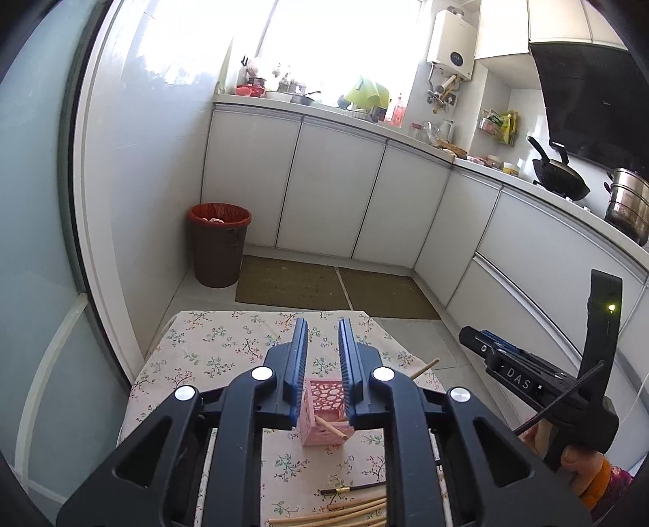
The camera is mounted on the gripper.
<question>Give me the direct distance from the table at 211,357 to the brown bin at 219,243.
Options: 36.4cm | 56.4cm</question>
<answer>56.4cm</answer>
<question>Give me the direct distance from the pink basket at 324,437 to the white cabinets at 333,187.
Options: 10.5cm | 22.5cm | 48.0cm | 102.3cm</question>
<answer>102.3cm</answer>
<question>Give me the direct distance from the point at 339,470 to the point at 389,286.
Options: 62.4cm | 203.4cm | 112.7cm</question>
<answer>112.7cm</answer>
